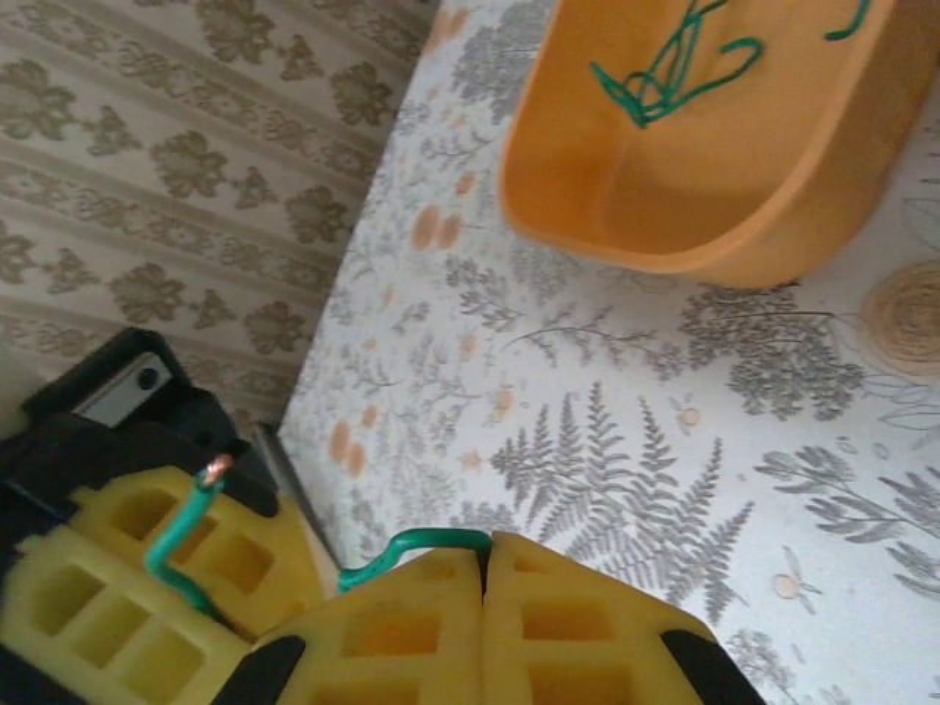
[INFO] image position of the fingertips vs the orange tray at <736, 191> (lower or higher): Lower.
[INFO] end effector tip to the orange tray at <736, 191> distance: 22.0 centimeters.
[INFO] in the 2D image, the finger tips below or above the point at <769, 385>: Below.
